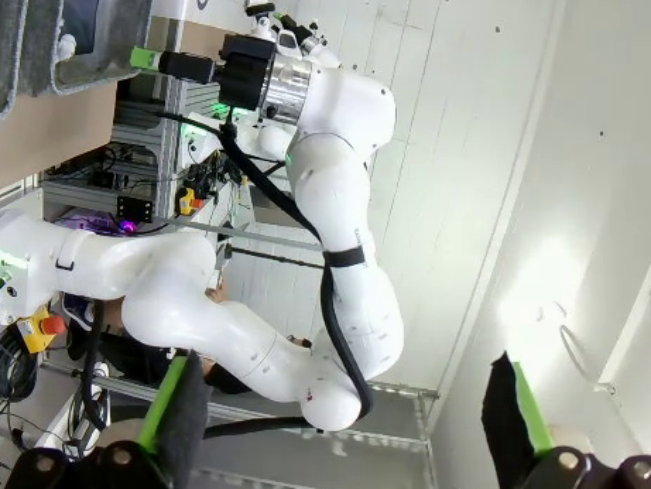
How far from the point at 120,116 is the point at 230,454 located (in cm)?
238.4

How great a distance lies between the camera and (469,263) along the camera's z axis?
3.97 meters

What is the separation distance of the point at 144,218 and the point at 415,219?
2436 mm

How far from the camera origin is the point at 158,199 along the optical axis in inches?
75.00

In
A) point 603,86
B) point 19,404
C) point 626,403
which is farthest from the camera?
point 603,86

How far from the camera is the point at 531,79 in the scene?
3447 mm

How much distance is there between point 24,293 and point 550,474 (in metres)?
0.92

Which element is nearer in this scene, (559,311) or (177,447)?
(177,447)

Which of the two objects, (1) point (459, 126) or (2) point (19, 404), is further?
(1) point (459, 126)

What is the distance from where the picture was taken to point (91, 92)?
0.79m

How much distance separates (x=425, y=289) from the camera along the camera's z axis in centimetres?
411.1

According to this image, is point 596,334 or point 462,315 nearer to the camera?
point 596,334

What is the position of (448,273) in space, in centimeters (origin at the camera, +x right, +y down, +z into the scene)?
(98.7, 23.3, 403.4)

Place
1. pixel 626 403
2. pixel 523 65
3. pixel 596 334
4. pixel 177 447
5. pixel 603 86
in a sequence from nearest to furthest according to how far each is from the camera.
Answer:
pixel 177 447
pixel 626 403
pixel 596 334
pixel 603 86
pixel 523 65

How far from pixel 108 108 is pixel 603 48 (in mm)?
2890

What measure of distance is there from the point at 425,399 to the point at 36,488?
457.7 cm

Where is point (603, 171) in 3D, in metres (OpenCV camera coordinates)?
(1.523, -0.394, 2.504)

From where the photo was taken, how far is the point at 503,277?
3.65 metres

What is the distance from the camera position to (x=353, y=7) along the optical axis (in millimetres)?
3409

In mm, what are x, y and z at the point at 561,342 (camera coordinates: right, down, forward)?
(1311, 547, 2611)

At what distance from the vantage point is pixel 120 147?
2.21 m

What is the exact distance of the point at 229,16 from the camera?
7.065 feet

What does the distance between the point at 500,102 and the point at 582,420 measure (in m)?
2.32
